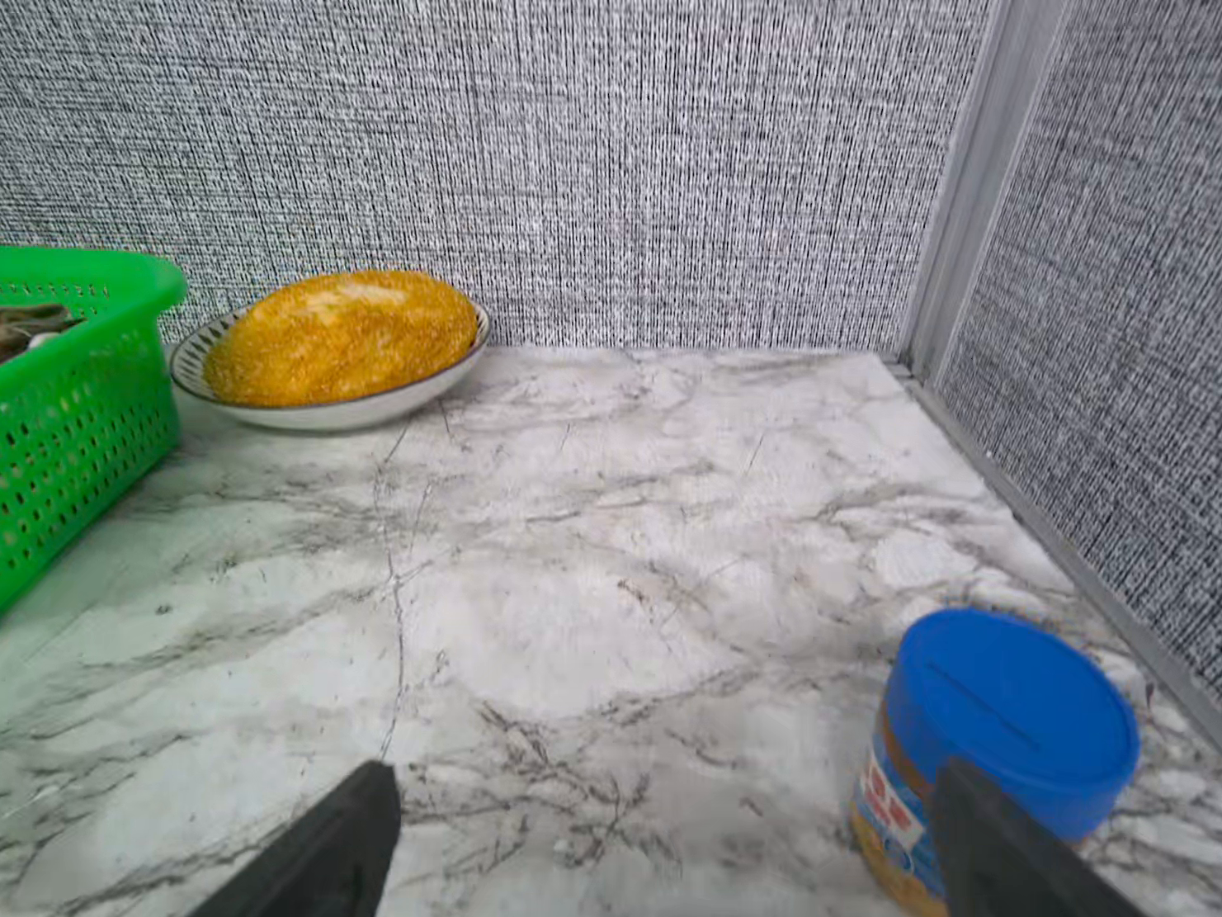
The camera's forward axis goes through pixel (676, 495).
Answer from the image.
Estimate where the blue-lidded jar is relative to the camera in 3D, returning x, y, z in inches with axes x right, y down, z forward.
(3.7, 2.3, 6.0)

position of the yellow loaf wrt camera, x right, y down, z forward, units inches?
(-8.0, -3.2, 13.7)

